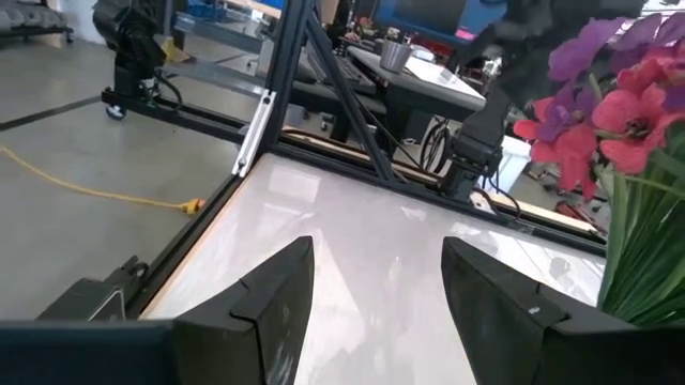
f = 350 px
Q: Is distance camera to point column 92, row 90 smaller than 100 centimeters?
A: no
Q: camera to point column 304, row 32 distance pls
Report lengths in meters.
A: Somewhere near 0.513 meters.
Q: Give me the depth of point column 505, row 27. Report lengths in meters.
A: Roughly 0.313 meters from the viewpoint.
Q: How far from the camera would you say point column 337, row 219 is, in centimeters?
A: That's 48.3 centimeters.
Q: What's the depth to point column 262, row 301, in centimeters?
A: That's 6.4 centimeters.
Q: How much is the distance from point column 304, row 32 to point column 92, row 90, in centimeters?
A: Close to 269.5 centimeters.
